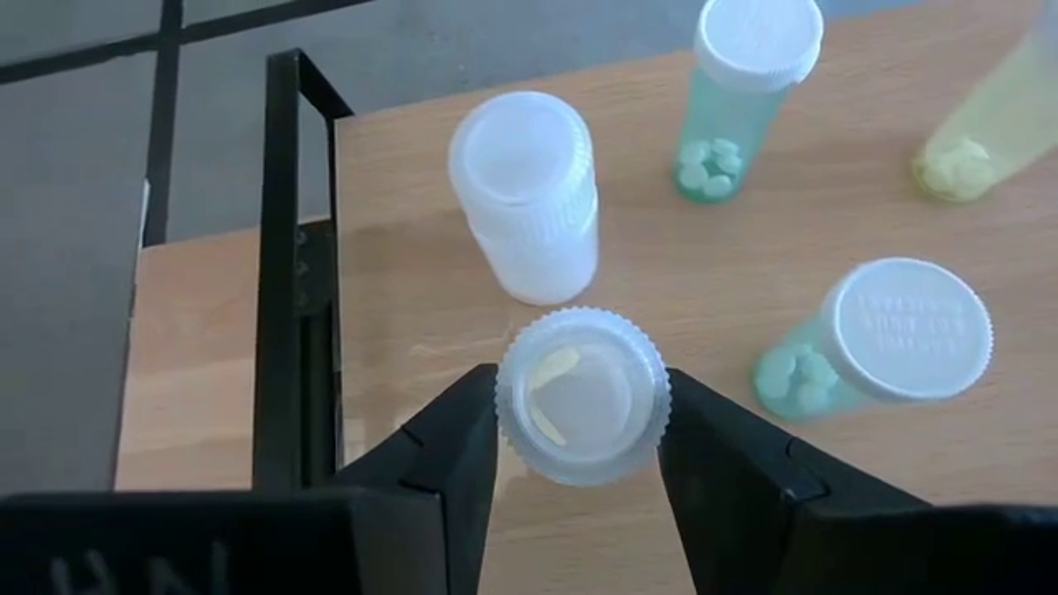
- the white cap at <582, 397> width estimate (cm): 3.0
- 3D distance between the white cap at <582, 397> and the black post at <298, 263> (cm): 9.3
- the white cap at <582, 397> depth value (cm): 9.5
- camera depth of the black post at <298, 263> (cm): 14.6
